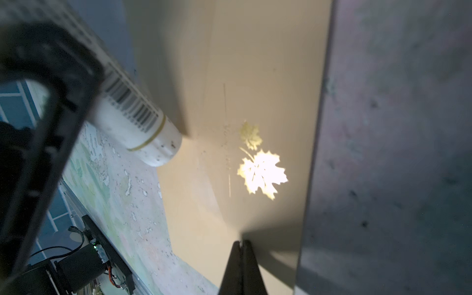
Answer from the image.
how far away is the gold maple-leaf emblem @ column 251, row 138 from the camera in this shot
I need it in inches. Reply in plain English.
The camera sees the gold maple-leaf emblem @ column 251, row 138 at a depth of 2.8 in.
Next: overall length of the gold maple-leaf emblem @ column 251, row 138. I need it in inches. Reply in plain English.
The actual length of the gold maple-leaf emblem @ column 251, row 138 is close to 0.5 in.
